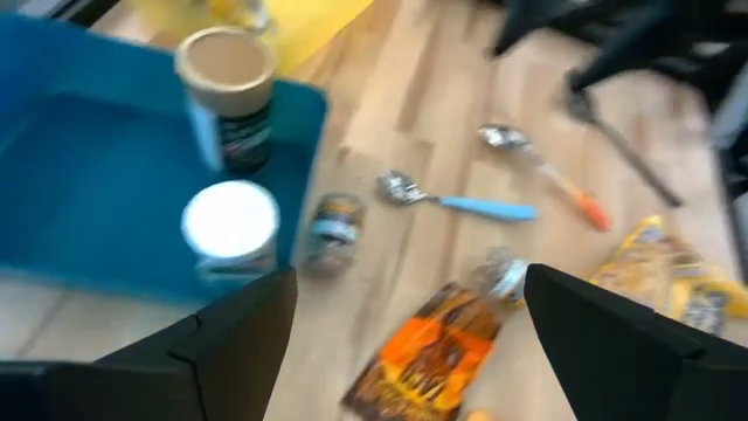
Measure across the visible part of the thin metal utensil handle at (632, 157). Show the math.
Physical size ≈ 13.5 cm
Edge pixels: (599, 120), (677, 206)
Size in the image = √((677 - 599)² + (206 - 120)²) = 116 px
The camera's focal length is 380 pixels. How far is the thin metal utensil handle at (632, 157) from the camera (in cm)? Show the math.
Distance = focal length × physical size / size in the image = 380 × 13.5 / 116 = 44.2 cm
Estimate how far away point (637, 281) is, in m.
0.323
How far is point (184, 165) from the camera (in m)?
0.322
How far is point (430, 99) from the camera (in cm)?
42.7
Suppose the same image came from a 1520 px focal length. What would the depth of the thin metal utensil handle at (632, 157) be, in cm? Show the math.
Distance = focal length × physical size / size in the image = 1520 × 13.5 / 116 = 176.9 cm
